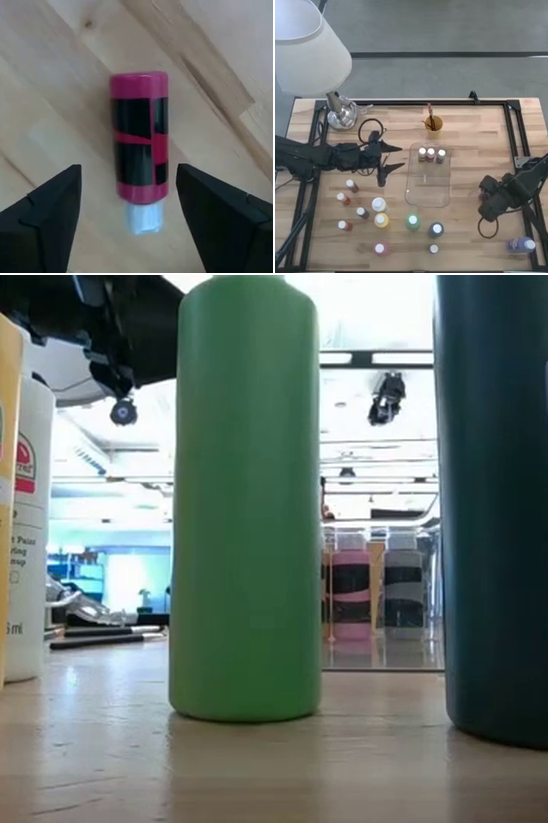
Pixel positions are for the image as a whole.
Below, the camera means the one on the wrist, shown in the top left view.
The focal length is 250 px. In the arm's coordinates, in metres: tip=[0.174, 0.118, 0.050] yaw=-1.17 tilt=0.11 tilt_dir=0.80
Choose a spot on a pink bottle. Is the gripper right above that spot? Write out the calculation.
Pink bottle: at (139, 145)
Spot straight below the gripper: (132, 154)
Error right in the image ≈ 0.003 m
Error up in the image ≈ 0.005 m
Image right, in the arm's axes = (cos(yaw), sin(yaw)) = (cos(-1.17), sin(-1.17)) = (0.390, -0.921)
Image up, in the arm's axes = (-sin(yaw), cos(yaw)) = (0.921, 0.390)
Move = error right · image right + error up · image up = 0.003 · (0.390, -0.921) + 0.005 · (0.921, 0.390) = (0.006, -0.001) m
Target = tip + move = (0.174, 0.118) + (0.006, -0.001) = (0.180, 0.117) m
Distance to move = √(0.006² + (-0.001)²) = 0.006 m
Lined up (within 0.02 m)? 0.006 < 0.02, so yes
